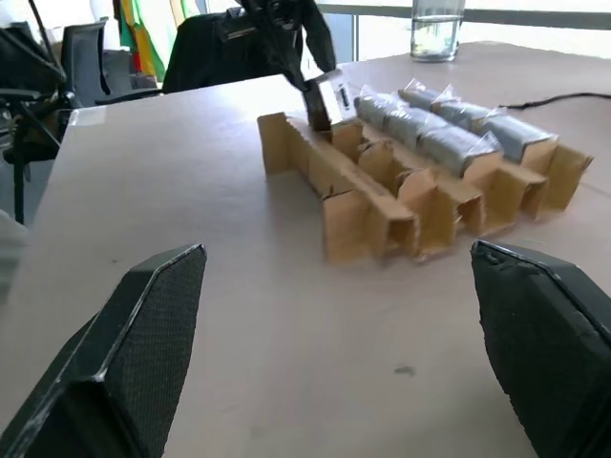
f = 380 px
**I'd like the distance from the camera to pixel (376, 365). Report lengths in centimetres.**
Estimated at 16.3 cm.

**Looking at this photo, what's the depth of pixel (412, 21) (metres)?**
Close to 0.637 m.

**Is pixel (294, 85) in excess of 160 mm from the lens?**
yes

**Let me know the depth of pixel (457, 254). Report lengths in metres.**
0.222 m from the camera.

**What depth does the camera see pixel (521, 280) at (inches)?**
Around 3.0 in.

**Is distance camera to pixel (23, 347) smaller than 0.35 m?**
yes

